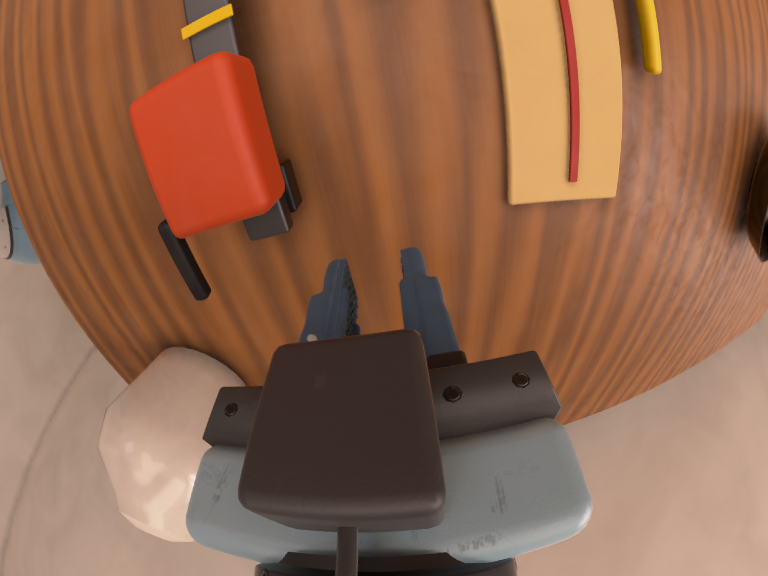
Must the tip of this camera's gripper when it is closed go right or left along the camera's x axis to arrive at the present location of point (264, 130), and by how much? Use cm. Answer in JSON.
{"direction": "left", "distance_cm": 6.0}

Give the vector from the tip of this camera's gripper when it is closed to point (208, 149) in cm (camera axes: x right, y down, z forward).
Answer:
(-8.1, -5.9, -4.7)

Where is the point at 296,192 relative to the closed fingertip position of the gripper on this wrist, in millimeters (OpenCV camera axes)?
(-65, -68, 55)

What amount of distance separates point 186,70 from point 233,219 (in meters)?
0.083

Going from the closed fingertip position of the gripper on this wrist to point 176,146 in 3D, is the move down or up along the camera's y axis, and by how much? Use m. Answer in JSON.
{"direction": "up", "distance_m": 0.063}

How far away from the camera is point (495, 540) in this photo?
0.036m

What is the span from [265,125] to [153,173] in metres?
0.067

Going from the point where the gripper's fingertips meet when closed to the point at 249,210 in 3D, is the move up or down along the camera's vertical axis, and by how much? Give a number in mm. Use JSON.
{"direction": "up", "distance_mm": 32}

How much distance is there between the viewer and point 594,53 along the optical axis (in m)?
0.141

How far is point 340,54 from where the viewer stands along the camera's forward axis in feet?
0.532

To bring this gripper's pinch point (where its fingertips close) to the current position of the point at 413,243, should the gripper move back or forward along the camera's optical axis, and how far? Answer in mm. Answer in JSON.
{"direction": "forward", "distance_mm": 99}

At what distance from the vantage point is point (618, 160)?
0.645 ft

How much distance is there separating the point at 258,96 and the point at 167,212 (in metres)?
0.080

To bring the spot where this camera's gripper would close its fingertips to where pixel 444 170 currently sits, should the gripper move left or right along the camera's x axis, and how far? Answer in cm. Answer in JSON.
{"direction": "right", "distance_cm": 5.2}

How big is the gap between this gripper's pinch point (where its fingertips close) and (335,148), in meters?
0.117

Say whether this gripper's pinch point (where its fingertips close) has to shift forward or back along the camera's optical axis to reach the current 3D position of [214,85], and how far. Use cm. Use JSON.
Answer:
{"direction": "back", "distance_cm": 6.5}

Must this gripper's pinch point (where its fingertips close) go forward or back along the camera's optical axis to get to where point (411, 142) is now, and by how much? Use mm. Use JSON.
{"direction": "forward", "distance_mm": 47}

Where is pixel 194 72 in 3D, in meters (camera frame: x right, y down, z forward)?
(-0.087, -0.099, 0.087)

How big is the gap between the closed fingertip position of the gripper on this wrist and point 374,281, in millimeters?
122

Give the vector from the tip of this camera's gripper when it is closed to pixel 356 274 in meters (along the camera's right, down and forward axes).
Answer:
(-0.023, -0.006, 0.117)
